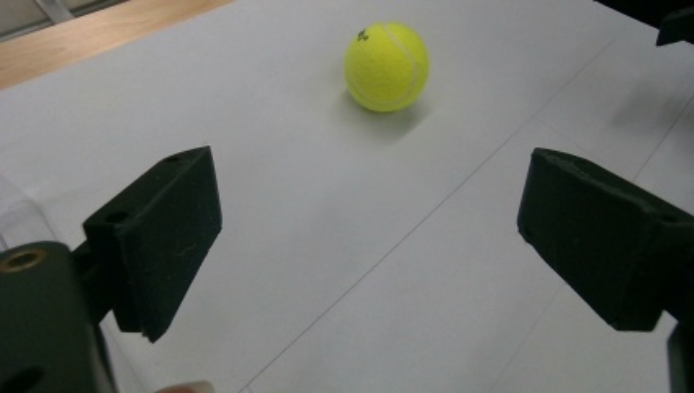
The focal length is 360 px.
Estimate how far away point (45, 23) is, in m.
1.413
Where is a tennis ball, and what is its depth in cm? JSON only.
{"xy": [387, 56], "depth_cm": 24.8}
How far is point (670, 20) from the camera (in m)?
0.276
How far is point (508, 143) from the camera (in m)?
0.295
